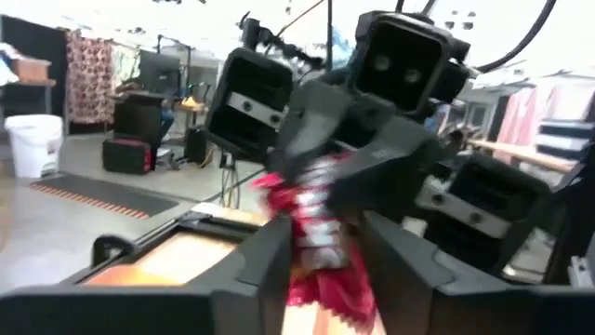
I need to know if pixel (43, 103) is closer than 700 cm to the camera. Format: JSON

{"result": true}

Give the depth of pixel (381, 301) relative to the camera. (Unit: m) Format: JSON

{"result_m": 0.086}

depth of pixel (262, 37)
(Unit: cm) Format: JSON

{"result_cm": 97.9}

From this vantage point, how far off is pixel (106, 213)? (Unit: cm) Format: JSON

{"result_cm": 262.8}

